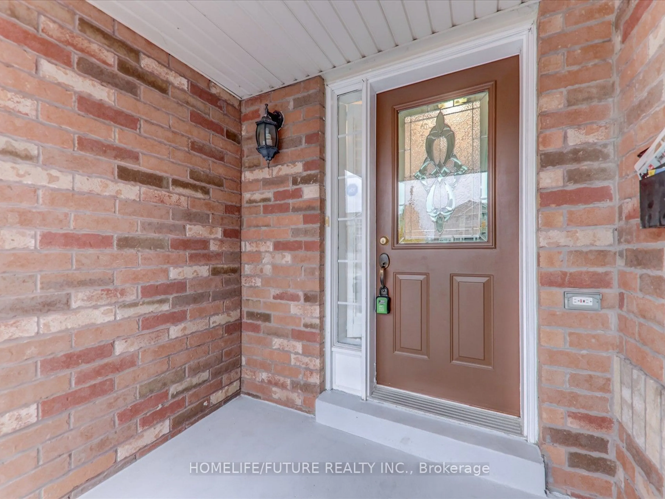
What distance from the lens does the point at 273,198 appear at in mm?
2186

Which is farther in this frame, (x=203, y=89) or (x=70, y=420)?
(x=203, y=89)

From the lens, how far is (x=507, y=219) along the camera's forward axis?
1.65 meters

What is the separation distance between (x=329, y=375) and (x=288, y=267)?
2.74 feet

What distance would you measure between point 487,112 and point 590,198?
774 mm

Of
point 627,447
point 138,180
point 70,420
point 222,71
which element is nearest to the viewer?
point 627,447

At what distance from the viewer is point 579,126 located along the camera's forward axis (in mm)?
1323

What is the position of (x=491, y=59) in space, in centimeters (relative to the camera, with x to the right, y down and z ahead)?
(95, -114, 168)

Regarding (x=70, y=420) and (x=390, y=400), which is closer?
(x=70, y=420)

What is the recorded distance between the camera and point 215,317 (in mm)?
2100

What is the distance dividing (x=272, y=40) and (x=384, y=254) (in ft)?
4.87

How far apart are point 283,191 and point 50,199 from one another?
1244 millimetres

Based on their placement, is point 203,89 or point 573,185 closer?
point 573,185

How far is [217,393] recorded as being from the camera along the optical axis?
2.12m

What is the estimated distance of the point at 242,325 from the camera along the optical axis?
2.31 metres

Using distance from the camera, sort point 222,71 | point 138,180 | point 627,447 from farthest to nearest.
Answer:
1. point 222,71
2. point 138,180
3. point 627,447

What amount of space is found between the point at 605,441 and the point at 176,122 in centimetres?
288

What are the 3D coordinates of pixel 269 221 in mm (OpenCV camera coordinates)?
(-480, -215, 2194)

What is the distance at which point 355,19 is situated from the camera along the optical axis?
1.52 metres

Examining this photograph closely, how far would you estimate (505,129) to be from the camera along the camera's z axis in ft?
5.42

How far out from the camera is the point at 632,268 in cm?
115

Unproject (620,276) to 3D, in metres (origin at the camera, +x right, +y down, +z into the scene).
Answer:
(1.29, 0.12, 1.24)

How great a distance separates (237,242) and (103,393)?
1.20 meters
